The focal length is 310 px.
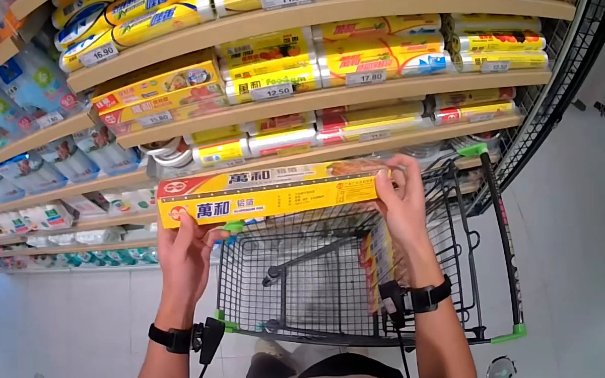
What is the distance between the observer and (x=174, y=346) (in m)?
0.354

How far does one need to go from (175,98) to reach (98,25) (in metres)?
0.242

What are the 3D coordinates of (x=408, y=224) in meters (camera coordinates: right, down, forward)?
(0.143, 0.048, 0.401)

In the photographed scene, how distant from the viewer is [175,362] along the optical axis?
0.353m

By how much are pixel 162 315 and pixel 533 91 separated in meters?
1.125

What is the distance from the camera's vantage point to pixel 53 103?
1.827 ft

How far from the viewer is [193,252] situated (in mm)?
419

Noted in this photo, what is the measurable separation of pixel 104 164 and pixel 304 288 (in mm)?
811

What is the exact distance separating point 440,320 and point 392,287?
88mm

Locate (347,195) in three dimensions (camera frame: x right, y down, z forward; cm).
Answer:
(6.3, 1.0, 43.3)

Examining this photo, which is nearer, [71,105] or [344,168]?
[344,168]

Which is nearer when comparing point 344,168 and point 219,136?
point 344,168

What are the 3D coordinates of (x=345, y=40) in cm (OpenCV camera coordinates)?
(9.7, -32.4, 62.2)

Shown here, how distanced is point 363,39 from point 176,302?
0.620 meters

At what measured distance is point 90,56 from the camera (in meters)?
0.476

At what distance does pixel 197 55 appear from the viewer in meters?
0.590

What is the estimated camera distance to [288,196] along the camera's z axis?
1.323 ft

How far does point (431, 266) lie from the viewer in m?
0.394

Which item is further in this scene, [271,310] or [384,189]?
[271,310]

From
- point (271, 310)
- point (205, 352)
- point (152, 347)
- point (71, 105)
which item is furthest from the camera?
point (271, 310)

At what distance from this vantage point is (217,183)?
38.1cm

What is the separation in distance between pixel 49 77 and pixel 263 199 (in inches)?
22.61

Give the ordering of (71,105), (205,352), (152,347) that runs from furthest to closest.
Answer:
(71,105) > (205,352) > (152,347)
